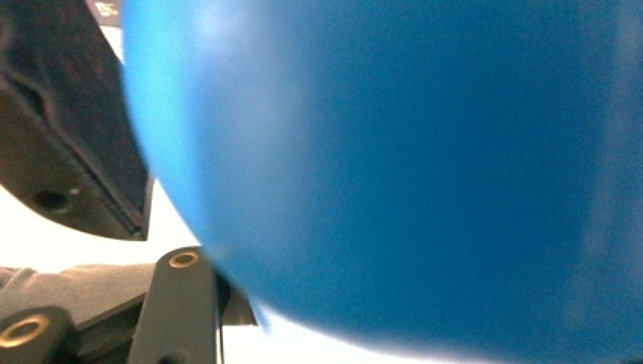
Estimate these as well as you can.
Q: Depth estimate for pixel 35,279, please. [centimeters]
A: 36.7
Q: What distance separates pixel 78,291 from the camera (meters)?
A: 0.380
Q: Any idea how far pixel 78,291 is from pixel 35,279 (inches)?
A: 1.7
